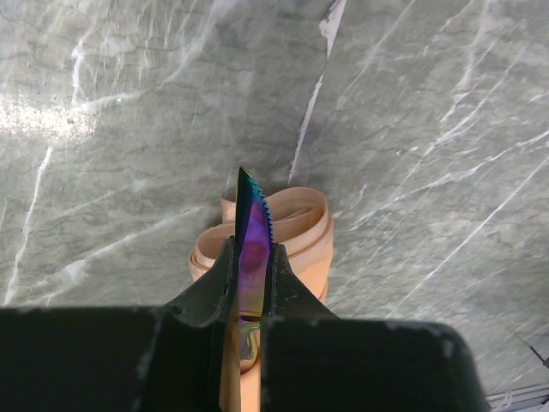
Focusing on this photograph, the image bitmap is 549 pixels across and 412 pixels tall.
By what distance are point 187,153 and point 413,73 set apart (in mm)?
130

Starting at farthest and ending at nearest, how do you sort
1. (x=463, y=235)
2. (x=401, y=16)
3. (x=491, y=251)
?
(x=491, y=251), (x=463, y=235), (x=401, y=16)

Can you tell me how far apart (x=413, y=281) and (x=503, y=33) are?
0.19 m

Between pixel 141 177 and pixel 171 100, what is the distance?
42mm

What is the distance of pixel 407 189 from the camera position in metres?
0.23

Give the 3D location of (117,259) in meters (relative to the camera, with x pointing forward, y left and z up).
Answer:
(0.193, 0.090, -0.030)

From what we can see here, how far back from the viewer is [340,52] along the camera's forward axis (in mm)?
166

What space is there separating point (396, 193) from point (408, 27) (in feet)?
0.34

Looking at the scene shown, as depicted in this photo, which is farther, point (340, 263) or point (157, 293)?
point (340, 263)

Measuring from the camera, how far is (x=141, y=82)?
0.485 ft

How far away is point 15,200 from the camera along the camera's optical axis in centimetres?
15.9

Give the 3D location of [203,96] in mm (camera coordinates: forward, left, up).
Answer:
(158, 33, 53)

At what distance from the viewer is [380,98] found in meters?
0.19

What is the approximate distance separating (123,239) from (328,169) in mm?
124

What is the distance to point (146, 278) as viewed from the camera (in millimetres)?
206

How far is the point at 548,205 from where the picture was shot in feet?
0.95

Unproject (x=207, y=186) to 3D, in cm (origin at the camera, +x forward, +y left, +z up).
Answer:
(18.5, 3.6, 1.2)

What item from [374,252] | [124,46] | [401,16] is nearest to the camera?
[124,46]

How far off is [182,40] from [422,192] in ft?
0.60

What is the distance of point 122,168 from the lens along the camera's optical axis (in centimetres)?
16.6

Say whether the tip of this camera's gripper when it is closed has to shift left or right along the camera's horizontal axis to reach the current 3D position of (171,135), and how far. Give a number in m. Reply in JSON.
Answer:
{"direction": "left", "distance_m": 0.044}

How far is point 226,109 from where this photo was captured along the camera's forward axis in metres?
0.17

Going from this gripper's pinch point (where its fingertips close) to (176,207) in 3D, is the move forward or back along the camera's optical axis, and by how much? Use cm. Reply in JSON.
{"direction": "forward", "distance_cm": 3.7}

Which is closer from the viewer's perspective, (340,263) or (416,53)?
(416,53)

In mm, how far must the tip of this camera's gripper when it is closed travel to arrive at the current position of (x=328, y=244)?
62

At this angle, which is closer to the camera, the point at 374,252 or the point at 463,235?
the point at 374,252

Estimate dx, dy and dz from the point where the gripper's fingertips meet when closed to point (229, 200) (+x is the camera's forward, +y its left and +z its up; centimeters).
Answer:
(4.4, 1.9, 2.2)
